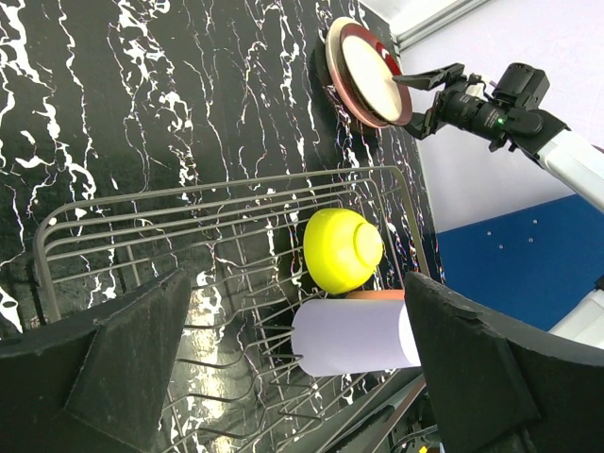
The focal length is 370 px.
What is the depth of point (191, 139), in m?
0.389
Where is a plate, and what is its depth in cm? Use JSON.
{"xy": [372, 66], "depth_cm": 70.2}
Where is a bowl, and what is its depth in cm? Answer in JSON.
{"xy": [343, 245], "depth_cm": 42.5}
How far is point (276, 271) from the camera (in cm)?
43.9
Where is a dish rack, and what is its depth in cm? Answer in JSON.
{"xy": [240, 395], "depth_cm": 37.0}
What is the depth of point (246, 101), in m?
0.459
